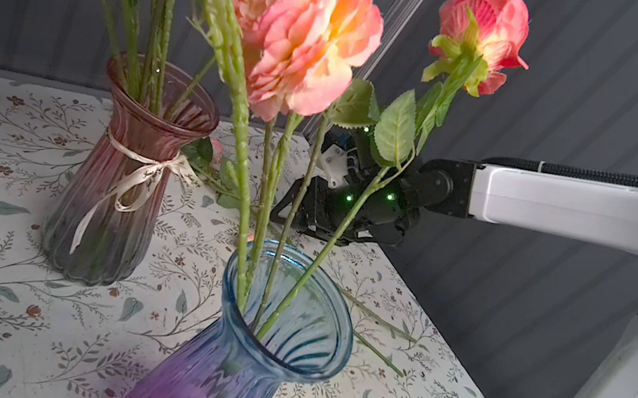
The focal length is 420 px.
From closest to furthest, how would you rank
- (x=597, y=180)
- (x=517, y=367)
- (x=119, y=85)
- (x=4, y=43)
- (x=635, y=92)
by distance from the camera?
(x=119, y=85), (x=597, y=180), (x=4, y=43), (x=635, y=92), (x=517, y=367)

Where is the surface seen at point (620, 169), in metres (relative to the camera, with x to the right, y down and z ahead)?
(0.486, -0.043, 0.684)

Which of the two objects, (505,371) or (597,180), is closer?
(597,180)

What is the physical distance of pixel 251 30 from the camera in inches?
7.12

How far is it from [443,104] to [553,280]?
540mm

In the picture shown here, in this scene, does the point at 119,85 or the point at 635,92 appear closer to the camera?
the point at 119,85

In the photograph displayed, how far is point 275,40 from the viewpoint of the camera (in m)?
0.180

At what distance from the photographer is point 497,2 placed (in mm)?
336

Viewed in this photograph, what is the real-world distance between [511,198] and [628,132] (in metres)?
0.396

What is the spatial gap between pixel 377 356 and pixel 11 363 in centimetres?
47.1

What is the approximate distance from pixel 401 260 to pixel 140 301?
23.88 inches

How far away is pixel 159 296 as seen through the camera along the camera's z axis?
18.96 inches

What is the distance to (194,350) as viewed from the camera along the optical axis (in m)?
0.296

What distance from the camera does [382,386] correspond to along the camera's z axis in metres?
0.608

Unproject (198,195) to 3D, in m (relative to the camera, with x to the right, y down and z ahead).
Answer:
(-0.186, -0.005, 0.644)

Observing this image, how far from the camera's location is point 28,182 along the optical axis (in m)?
0.475

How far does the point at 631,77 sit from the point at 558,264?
1.002 ft

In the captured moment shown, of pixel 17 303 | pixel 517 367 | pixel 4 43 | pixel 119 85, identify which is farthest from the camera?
pixel 517 367

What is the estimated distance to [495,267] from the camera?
80.5cm

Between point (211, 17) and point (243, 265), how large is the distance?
0.123m

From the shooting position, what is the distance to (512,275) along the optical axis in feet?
2.572

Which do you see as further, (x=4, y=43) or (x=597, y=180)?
(x=4, y=43)

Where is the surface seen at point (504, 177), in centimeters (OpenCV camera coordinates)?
(19.2, -2.1, 43.7)
